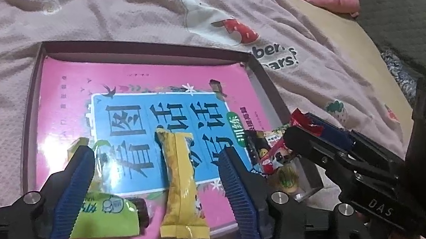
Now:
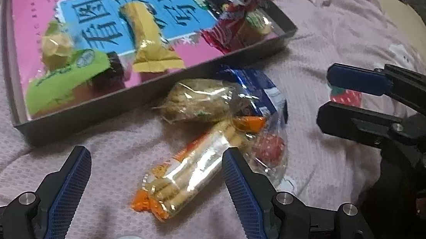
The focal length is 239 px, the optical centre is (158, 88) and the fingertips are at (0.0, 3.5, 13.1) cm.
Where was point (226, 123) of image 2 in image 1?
out of view
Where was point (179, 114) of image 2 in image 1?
out of view
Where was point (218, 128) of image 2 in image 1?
out of view
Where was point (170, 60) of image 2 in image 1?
[197, 226]
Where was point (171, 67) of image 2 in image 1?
[197, 237]
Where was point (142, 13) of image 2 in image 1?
[180, 149]
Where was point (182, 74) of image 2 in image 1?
out of view
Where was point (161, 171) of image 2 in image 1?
out of view
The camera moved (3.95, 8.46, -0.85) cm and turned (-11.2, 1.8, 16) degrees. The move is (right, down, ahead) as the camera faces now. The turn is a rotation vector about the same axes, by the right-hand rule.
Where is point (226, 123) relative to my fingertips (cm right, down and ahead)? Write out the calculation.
Same point in image 1: out of view, so can't triangulate
Depth ≈ 16.3 cm
Right of the camera ≈ 4.8 cm
Down from the camera ≈ 2.5 cm
From the fingertips = (right, down, depth) − fingertips = (4.8, 2.5, 16.3) − (0.0, 3.5, 13.1) = (4.8, -1.0, 3.2) cm
Between the fingers? no
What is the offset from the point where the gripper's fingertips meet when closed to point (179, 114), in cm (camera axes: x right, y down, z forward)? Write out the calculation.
Same point in image 1: out of view, so can't triangulate
Depth ≈ 16.3 cm
Right of the camera = (x − centre x) × depth ÷ focal length = (179 − 158) × 16.3 ÷ 239 = 1.4 cm
Down from the camera = (y − centre y) × depth ÷ focal length = (114 − 88) × 16.3 ÷ 239 = 1.8 cm
From the fingertips = (right, down, depth) − fingertips = (1.4, 1.8, 16.3) − (0.0, 3.5, 13.1) = (1.4, -1.7, 3.2) cm
Between the fingers? no
